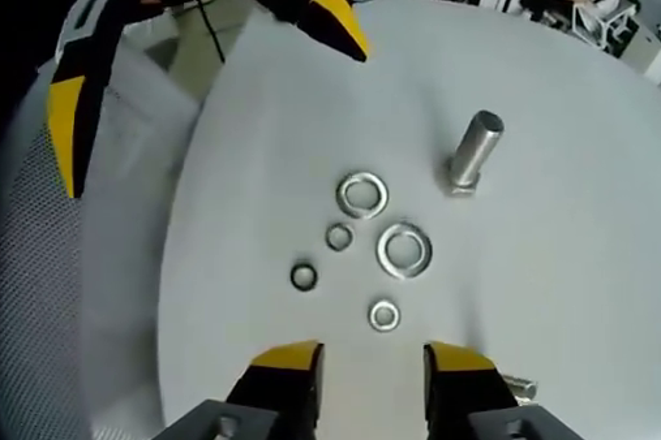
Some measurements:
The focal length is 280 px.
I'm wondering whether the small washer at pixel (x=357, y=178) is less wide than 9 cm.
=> yes
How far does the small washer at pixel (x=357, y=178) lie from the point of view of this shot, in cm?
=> 19.4
